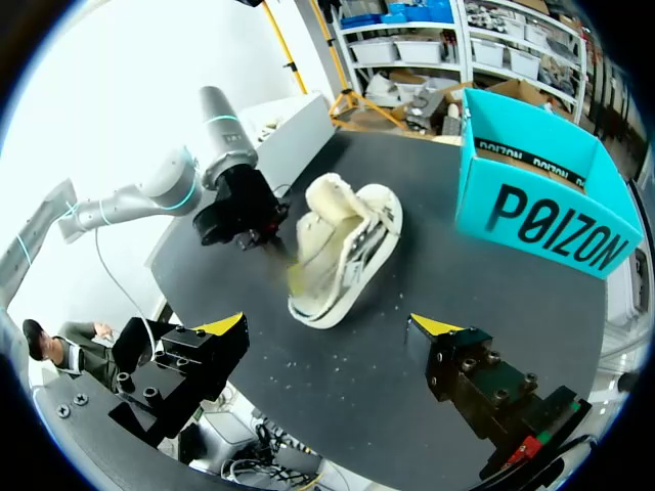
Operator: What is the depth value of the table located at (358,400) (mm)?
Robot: 233 millimetres
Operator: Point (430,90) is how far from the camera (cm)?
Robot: 150.6 centimetres
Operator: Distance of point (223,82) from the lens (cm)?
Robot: 118.9 centimetres
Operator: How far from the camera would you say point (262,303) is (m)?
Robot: 0.361 metres
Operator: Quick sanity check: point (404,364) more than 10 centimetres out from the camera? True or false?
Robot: true
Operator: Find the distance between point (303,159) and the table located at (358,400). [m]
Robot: 0.531 metres
